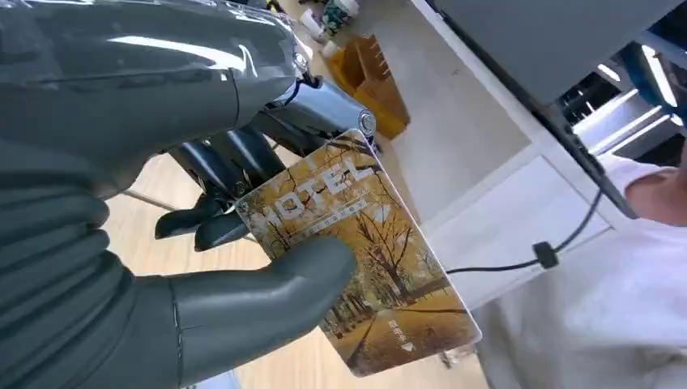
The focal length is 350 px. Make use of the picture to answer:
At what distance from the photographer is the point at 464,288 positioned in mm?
475

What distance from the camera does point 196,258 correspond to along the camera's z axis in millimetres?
273

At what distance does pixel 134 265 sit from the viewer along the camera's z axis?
0.233 meters

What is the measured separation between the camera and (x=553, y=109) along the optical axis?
1.081 ft

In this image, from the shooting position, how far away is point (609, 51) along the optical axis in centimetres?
28.5

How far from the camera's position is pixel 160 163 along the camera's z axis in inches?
11.72

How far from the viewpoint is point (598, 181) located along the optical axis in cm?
34.7

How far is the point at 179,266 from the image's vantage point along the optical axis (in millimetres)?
258
